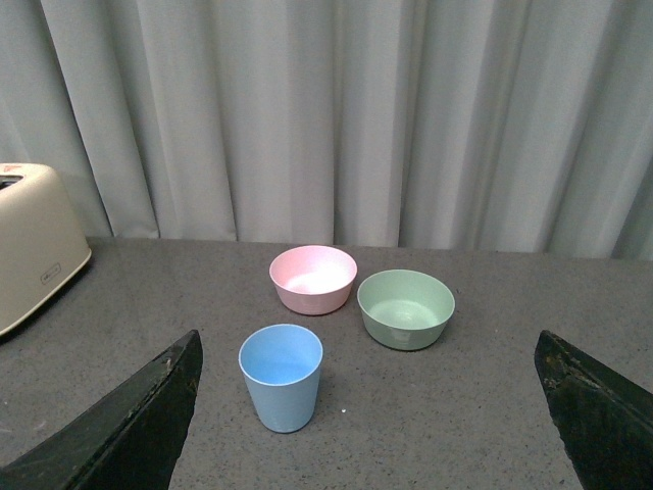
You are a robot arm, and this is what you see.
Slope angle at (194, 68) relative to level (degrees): 87
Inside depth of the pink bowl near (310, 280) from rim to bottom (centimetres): 3.9
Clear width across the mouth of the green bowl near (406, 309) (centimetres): 11.8
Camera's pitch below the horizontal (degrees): 30
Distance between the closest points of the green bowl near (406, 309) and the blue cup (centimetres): 9.6
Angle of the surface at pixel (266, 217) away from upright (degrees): 4
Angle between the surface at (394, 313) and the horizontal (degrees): 2
